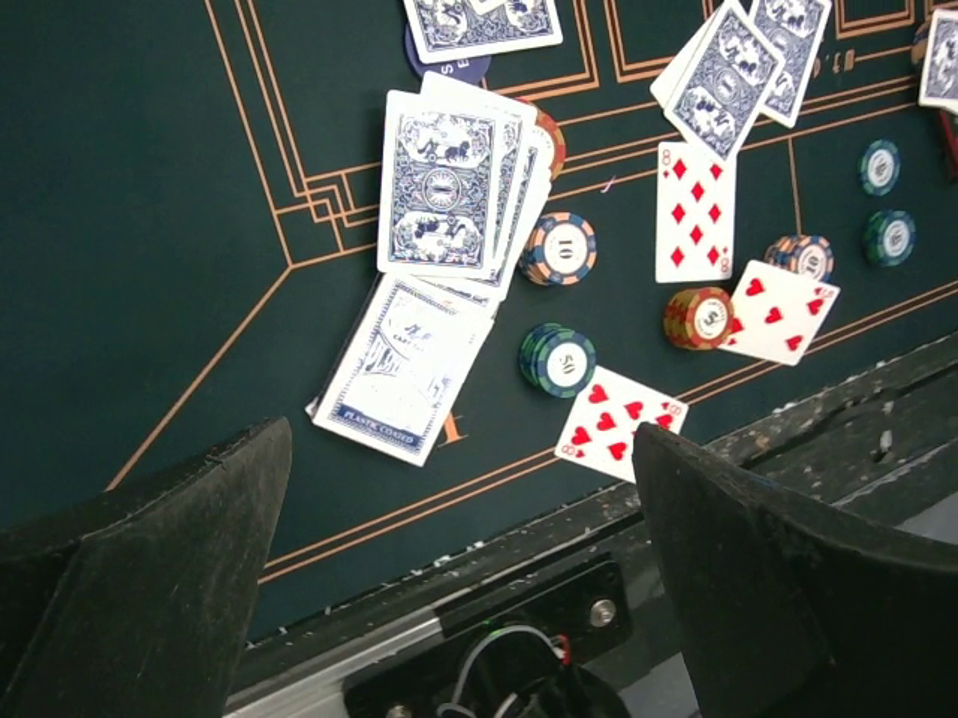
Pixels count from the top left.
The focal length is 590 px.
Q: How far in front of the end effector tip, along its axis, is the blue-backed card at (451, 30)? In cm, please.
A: 24.8 cm.
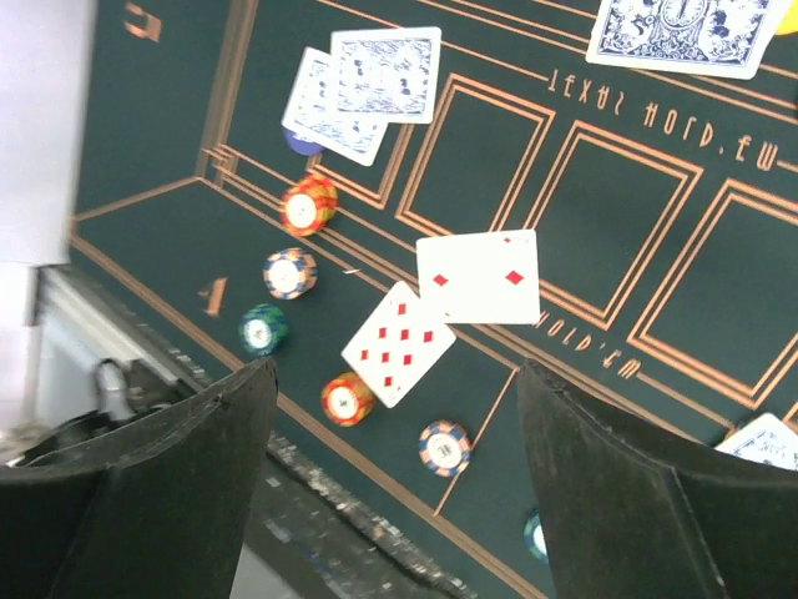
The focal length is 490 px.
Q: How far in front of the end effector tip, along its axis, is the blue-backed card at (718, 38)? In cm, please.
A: 19.3 cm.
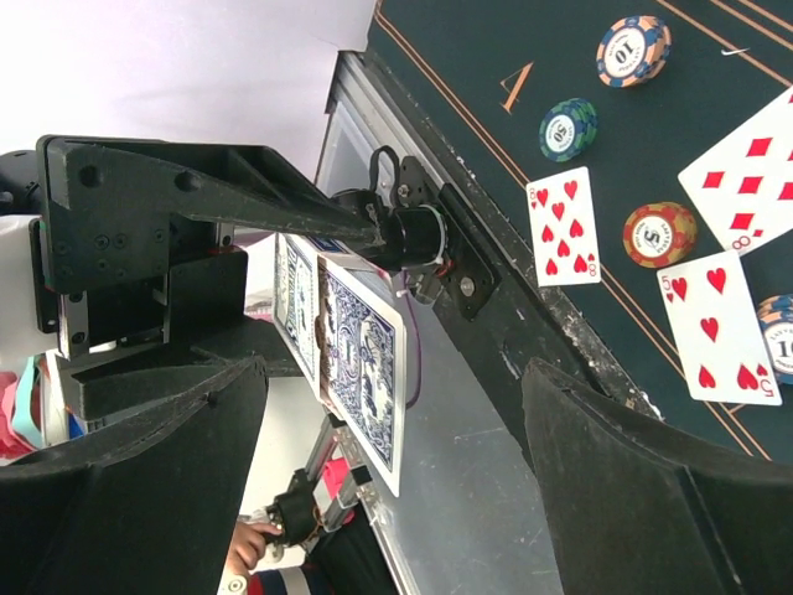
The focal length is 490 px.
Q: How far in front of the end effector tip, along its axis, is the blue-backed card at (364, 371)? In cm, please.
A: 1.1 cm.
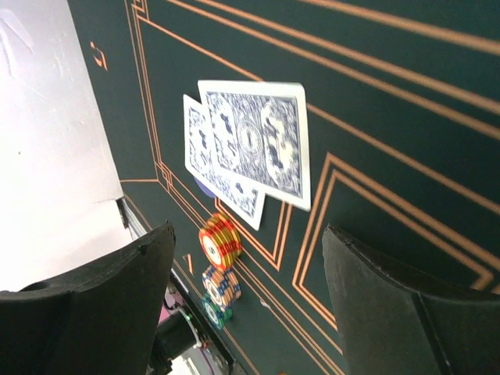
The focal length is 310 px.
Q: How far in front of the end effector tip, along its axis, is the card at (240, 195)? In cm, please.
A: 5.3 cm.
